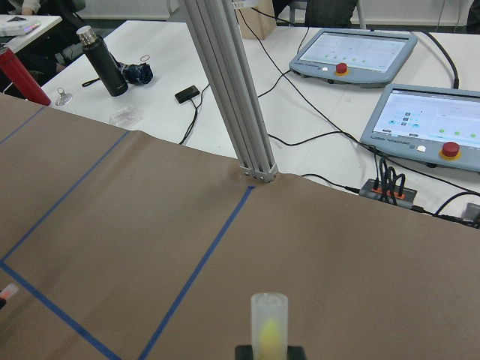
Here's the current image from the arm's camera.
How wide is the black bottle at <95, 50>, so I know how far to open the claw?
About 68 millimeters.
So how far away from us is the black bottle at <95, 50> in this picture?
About 1095 millimeters.
